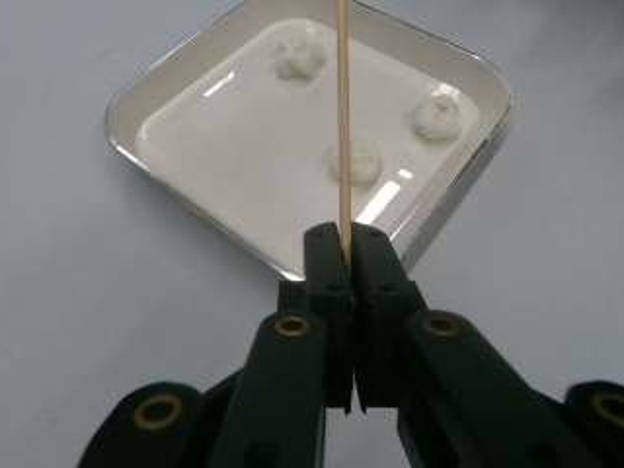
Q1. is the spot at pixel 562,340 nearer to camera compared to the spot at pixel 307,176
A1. yes

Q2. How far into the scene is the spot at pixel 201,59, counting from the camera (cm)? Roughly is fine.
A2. 22 cm

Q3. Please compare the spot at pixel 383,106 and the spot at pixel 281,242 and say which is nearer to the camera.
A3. the spot at pixel 281,242

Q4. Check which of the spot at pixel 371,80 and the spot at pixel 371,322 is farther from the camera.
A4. the spot at pixel 371,80

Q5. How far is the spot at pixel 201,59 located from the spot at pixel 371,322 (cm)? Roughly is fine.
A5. 20 cm

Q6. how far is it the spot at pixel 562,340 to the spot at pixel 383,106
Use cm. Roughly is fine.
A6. 13 cm

